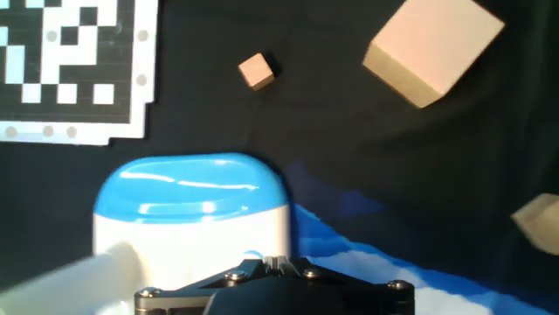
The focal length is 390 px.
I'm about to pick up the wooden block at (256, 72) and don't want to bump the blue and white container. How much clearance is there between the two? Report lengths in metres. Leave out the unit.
0.05
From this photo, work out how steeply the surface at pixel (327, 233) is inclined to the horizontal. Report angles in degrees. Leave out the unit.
0
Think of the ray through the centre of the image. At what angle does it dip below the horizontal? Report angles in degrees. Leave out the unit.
83
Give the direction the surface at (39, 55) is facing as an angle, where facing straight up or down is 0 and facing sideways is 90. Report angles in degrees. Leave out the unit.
0
